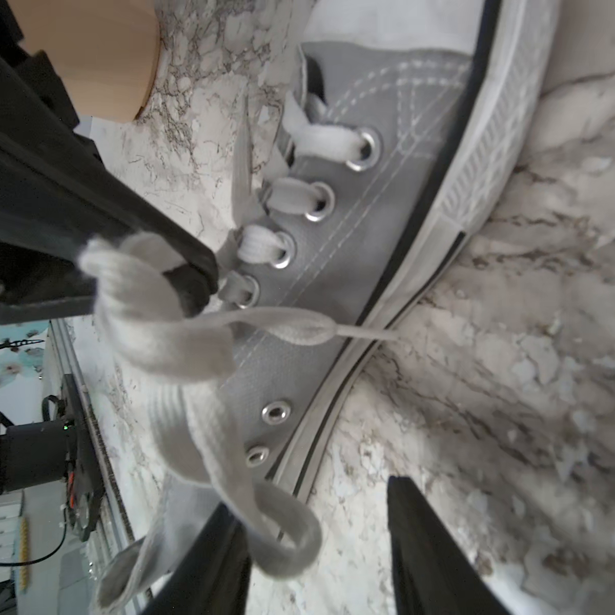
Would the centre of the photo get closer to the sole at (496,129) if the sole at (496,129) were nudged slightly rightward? no
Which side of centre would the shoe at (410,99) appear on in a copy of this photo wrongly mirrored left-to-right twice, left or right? right
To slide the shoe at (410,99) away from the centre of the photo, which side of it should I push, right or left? left
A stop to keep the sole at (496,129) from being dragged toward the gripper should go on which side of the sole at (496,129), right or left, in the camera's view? left
